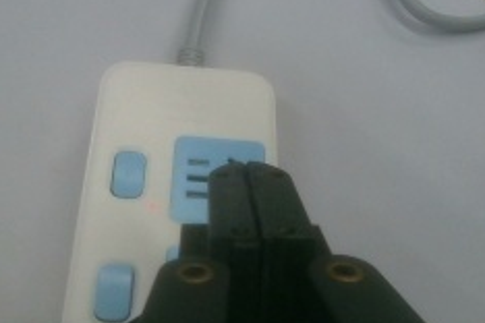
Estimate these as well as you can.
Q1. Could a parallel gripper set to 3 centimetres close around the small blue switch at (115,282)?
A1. yes

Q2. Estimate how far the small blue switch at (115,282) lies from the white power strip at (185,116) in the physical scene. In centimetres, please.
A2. around 6.8 centimetres

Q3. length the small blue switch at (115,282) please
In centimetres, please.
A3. around 1.8 centimetres

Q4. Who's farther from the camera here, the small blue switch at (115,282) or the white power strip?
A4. the white power strip

